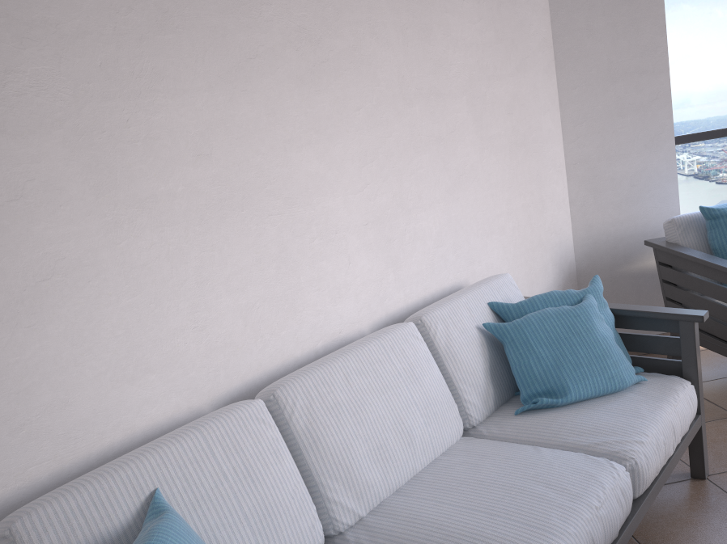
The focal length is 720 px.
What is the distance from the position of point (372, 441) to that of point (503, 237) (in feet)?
4.89

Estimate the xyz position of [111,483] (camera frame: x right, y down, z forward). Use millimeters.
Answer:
(-493, 414, 1385)

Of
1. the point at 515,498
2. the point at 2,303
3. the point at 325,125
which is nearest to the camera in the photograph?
the point at 2,303

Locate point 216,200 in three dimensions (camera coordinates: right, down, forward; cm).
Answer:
(-38, -18, 186)

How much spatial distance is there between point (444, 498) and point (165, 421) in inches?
28.4

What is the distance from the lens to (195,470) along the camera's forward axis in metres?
1.51

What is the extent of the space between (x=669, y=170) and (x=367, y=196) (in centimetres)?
209

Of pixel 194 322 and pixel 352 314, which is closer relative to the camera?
pixel 194 322

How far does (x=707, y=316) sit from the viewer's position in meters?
2.44

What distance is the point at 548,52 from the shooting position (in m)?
3.51

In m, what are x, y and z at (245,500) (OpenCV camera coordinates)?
(-0.26, 0.50, 1.56)

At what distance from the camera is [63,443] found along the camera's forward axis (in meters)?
1.51

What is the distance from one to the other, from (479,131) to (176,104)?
60.5 inches

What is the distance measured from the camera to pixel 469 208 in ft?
9.48

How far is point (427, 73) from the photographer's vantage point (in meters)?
2.66

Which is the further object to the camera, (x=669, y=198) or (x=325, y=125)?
(x=669, y=198)

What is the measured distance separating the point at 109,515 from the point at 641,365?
1941mm

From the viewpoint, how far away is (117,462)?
4.72ft

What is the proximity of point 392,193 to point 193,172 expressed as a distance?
855 millimetres

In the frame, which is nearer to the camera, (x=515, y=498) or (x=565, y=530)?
(x=565, y=530)

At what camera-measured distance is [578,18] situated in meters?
3.56

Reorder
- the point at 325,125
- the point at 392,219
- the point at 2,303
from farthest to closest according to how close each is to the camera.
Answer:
the point at 392,219 → the point at 325,125 → the point at 2,303

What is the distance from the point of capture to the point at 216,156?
6.10 ft
